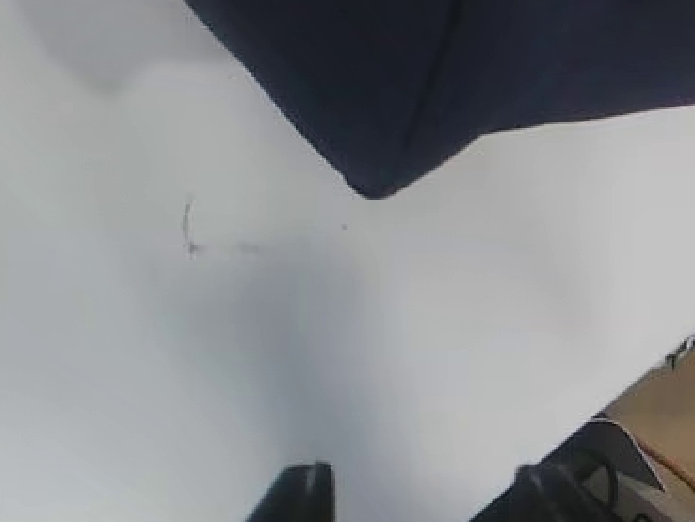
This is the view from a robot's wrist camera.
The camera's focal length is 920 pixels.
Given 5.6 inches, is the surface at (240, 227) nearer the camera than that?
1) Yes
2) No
2
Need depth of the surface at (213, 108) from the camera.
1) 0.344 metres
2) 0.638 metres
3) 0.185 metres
1
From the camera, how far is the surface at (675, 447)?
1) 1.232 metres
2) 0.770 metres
1
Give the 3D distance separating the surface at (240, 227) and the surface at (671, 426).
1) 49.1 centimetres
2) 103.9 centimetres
2
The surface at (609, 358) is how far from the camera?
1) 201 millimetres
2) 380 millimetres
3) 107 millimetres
2
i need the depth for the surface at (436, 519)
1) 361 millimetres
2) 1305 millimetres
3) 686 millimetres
1
